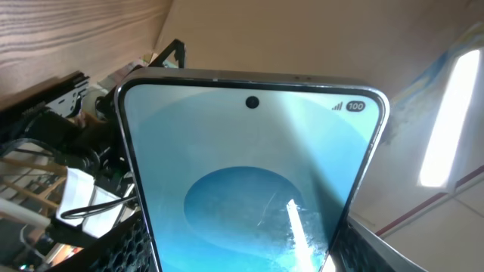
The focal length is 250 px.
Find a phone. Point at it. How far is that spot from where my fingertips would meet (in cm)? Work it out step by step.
Where the fingertips would meet: pixel (239, 223), depth ~ 9.5 cm
Phone: pixel (251, 143), depth ~ 7.1 cm
Ahead = object depth - fingertip depth = 7.1 - 9.5 = -2.4 cm
Right of the fingertips ~ 0.4 cm
Down from the fingertips ~ -3.2 cm
Total distance = sqrt(ahead**2 + right**2 + down**2) = sqrt((-2.4)**2 + 0.4**2 + (-3.2)**2) = 4.0 cm
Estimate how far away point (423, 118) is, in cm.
250.1
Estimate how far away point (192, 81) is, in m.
0.06
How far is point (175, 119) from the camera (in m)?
0.07
